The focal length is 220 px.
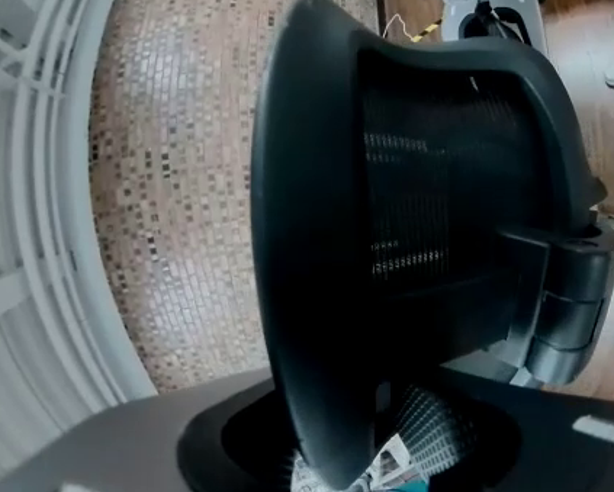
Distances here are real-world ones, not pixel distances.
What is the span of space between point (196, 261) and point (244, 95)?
3.941ft

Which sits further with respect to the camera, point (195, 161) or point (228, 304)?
point (228, 304)

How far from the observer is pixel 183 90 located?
1.279m

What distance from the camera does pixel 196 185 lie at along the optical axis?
1.440 metres

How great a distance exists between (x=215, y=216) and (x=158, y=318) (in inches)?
34.89

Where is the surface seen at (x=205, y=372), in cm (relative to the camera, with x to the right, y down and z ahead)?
(-90.3, 104.8, 168.3)

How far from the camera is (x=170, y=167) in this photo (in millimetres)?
1374

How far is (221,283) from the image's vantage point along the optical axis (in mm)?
1602

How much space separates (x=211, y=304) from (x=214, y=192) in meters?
0.806

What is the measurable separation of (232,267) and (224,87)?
1.264m

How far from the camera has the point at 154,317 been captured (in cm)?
151.2

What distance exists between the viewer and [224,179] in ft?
4.846

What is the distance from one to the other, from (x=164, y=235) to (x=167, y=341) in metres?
0.824

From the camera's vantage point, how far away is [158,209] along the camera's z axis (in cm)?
140.5

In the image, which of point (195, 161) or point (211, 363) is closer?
point (195, 161)

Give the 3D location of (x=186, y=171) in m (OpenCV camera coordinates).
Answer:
(-0.818, -0.491, 1.405)

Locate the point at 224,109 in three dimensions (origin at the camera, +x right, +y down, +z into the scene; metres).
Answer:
(-0.594, -0.922, 1.376)

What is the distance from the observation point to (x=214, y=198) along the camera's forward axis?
4.869 feet

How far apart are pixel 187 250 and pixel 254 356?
1013mm

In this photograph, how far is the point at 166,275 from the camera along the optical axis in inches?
58.70
